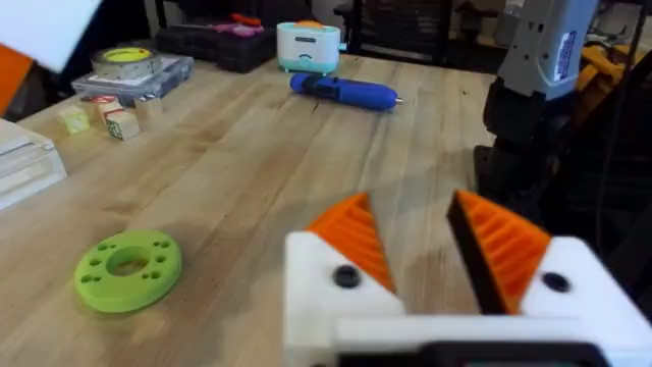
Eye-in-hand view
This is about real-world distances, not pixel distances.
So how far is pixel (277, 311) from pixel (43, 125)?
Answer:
506 millimeters.
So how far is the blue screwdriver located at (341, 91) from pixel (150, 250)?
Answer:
444 millimeters.
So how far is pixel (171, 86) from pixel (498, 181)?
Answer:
586 millimeters.
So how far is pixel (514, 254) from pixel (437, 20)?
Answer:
1833 millimeters.
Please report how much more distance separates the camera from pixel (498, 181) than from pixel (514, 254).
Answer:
345 millimeters.
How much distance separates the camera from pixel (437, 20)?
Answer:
1707 millimeters.
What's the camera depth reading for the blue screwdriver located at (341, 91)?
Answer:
674 millimeters.
